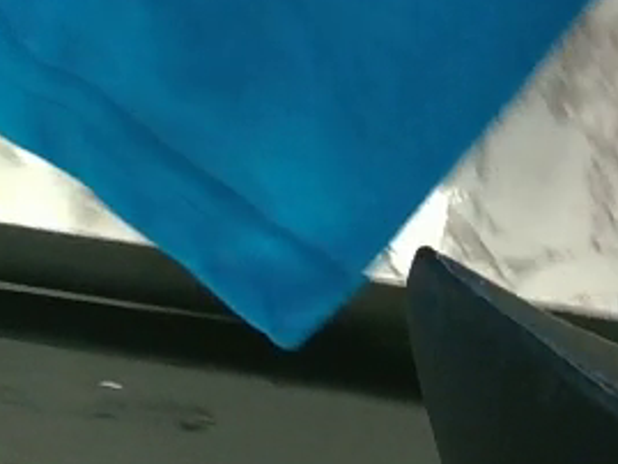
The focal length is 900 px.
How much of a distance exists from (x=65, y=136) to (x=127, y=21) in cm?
2.8

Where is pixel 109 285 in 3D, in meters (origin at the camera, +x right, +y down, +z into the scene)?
(-0.044, 0.012, 0.195)

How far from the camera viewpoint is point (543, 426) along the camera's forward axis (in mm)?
105

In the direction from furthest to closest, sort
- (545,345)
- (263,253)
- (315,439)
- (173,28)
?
1. (315,439)
2. (263,253)
3. (173,28)
4. (545,345)

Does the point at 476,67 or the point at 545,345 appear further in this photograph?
the point at 476,67

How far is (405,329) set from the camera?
0.650 ft

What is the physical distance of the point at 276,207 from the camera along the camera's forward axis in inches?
7.17

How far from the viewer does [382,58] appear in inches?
6.58

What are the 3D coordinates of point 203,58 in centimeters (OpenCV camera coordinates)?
(-2.0, -3.3, 16.8)

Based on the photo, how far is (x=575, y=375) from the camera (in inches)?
3.91

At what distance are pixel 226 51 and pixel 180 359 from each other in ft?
0.237

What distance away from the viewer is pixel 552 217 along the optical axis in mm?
182

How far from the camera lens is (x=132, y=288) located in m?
0.196

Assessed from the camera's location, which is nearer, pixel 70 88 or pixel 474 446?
pixel 474 446

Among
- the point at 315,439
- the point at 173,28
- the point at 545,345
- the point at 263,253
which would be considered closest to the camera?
the point at 545,345

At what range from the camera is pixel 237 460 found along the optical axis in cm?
21.2

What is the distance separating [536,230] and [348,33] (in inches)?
2.13

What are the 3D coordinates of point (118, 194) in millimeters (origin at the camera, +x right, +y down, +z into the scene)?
(-39, -8, 181)

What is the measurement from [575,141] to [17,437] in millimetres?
141

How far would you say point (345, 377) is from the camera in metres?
0.201

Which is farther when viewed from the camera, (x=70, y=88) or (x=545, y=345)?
(x=70, y=88)

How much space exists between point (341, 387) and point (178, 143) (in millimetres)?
66
